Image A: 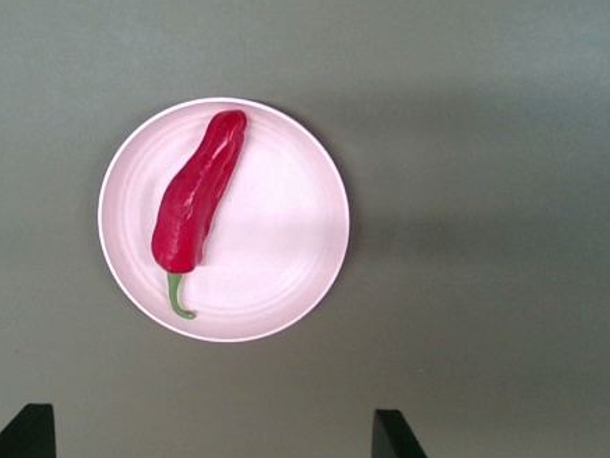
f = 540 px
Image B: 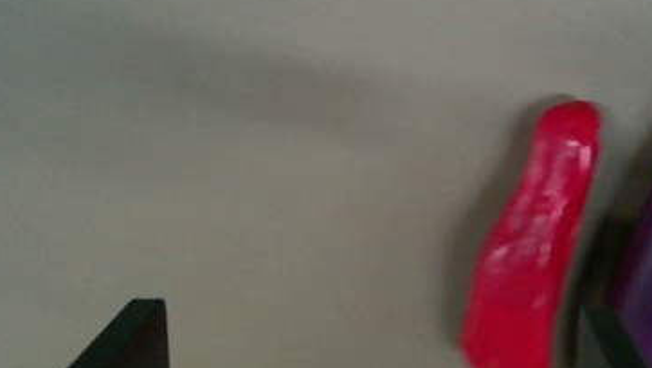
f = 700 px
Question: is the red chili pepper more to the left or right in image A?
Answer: left

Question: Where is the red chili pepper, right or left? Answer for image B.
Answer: right

